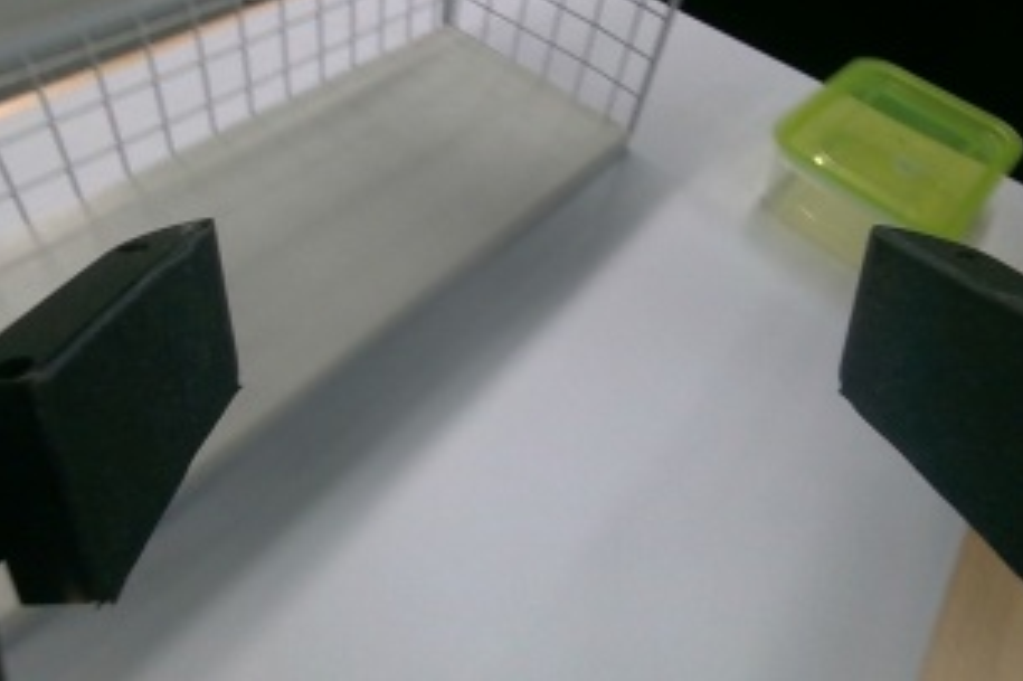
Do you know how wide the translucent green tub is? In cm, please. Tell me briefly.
The translucent green tub: about 11.1 cm.
